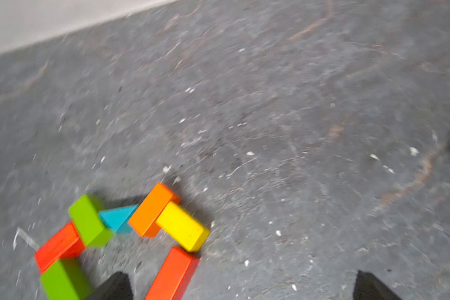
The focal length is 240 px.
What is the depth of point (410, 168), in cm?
30.3
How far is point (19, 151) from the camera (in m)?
0.43
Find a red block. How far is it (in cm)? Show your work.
Position in the image: (173, 278)
Endpoints: (157, 274), (185, 288)
Size in the image = √((185 − 157)² + (288 − 274)²) = 31 px
Real size ≈ 3.5 cm
Distance = focal length × real size / size in the image = 240 × 3.5 / 31 = 27.1 cm
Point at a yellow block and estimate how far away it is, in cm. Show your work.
Position in the image: (177, 222)
Endpoints: (162, 211), (202, 244)
Size in the image = √((202 − 162)² + (244 − 211)²) = 52 px
Real size ≈ 6.4 cm
Distance = focal length × real size / size in the image = 240 × 6.4 / 52 = 29.5 cm
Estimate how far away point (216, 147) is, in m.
0.36
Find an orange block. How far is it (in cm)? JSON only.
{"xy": [144, 218], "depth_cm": 30.9}
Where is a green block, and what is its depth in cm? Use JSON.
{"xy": [66, 284], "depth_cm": 29.6}
